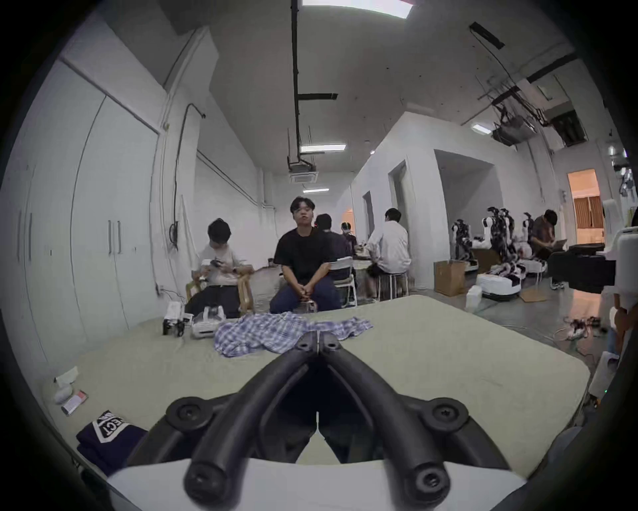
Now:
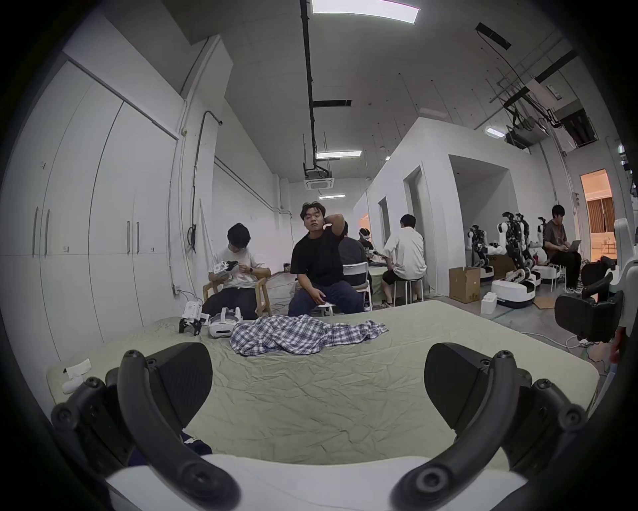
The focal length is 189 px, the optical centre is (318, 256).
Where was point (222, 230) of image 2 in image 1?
[203, 226]
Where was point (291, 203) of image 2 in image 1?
[275, 197]
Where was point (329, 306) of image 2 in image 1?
[313, 302]
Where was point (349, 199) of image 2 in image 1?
[333, 193]
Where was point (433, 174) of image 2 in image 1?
[418, 168]
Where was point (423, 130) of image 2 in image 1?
[409, 124]
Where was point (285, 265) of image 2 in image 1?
[269, 261]
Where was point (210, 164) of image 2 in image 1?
[193, 158]
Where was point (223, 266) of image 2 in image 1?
[206, 264]
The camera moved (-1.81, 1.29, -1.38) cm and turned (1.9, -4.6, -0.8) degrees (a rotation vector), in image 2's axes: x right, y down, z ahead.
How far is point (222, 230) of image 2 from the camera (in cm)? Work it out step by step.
Same point in image 1: (203, 226)
Lens distortion: too large to triangulate
Depth ≈ 409.0 cm
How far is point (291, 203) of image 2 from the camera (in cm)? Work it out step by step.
Same point in image 1: (275, 197)
Lens distortion: small
Without the rotation = (275, 197) rotated by (-1.9, 4.6, 0.8) degrees = (292, 204)
Disparity in x = 292 − 291 = 1 px, too small to triangulate
Depth ≈ 968.4 cm
